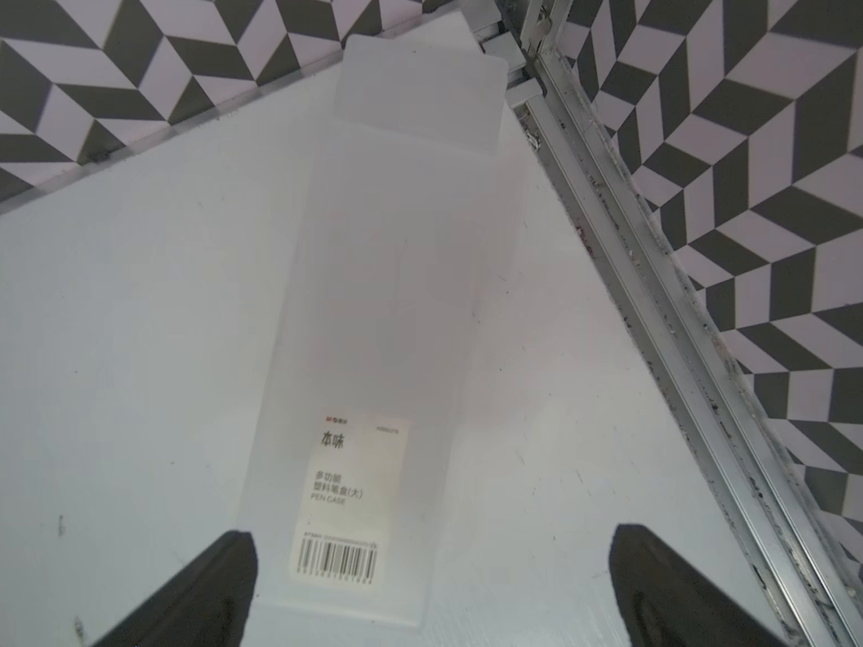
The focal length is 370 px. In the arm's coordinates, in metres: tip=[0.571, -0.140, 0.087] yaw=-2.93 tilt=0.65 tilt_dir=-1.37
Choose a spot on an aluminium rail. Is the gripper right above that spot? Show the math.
Aluminium rail: at (656, 303)
Spot straight below the gripper: (410, 481)
Offset right in the image ≈ 0.155 m
Offset up in the image ≈ 0.090 m
Image right, in the arm's axes = (cos(yaw), sin(yaw)) = (cos(-2.93), sin(-2.93)) = (-0.978, -0.210)
Image up, in the arm's axes = (-sin(yaw), cos(yaw)) = (0.210, -0.978)
Move = offset right * image right + offset up * image up = 0.155 * (-0.978, -0.210) + 0.090 * (0.210, -0.978) = (-0.133, -0.121) m
Goal = tip + move = (0.571, -0.140) + (-0.133, -0.121) = (0.438, -0.261) m
Distance to move = sqrt((-0.133)^2 + (-0.121)^2) = 0.180 m
Lined up (within 0.02 m)? 0.180 >= 0.02, so no
